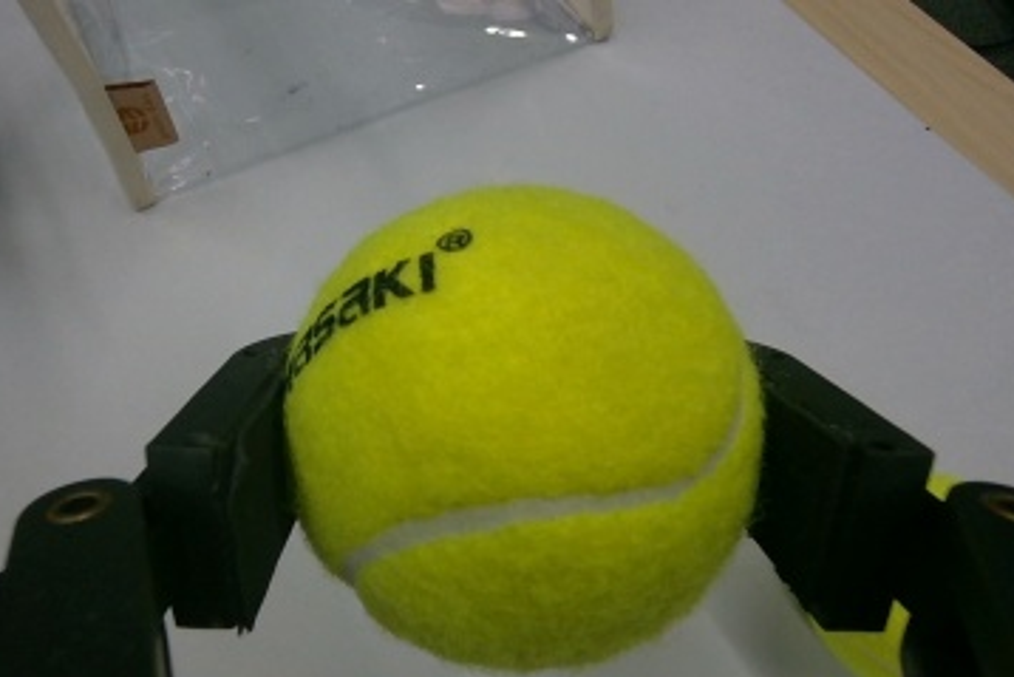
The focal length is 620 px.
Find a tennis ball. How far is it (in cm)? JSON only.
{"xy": [525, 392], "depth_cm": 6.3}
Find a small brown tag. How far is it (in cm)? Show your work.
Location: (145, 120)
Endpoints: (129, 83), (157, 145)
Span in the image = √((157 − 129)² + (145 − 83)²) = 68 px
Actual span ≈ 2.6 cm
Depth = focal length × actual span ÷ span in the image = 620 × 2.6 ÷ 68 = 23.7 cm
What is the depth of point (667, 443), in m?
0.06
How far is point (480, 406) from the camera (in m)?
0.06
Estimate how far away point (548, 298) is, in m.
0.07
